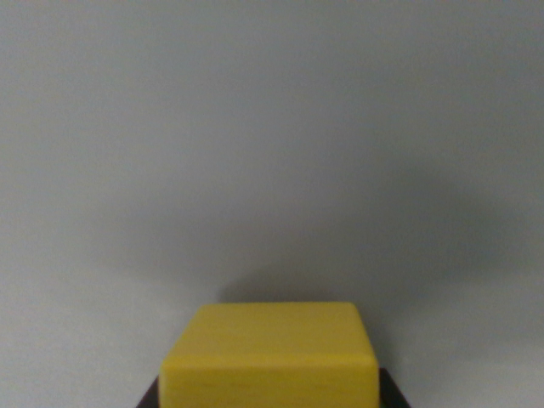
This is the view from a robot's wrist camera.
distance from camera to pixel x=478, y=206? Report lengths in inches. 5.7 inches
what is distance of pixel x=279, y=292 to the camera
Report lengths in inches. 6.0 inches
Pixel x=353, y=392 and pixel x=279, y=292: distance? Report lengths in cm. 5.2 centimeters
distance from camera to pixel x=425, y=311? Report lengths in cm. 15.0 centimeters
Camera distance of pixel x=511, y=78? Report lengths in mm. 140 millimeters
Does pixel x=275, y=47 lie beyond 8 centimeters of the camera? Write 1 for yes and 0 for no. 1
